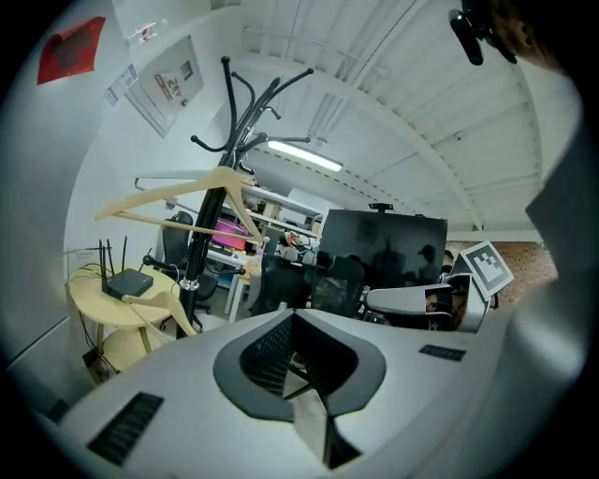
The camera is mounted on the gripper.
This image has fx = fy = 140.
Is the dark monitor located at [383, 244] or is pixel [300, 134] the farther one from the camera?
pixel [300, 134]
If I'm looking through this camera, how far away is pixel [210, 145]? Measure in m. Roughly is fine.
1.53 m
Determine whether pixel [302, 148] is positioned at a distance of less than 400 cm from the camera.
yep
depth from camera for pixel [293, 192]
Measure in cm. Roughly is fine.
358 cm
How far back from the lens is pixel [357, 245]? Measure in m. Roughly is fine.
1.35 m
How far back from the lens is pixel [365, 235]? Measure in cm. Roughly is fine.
132 cm
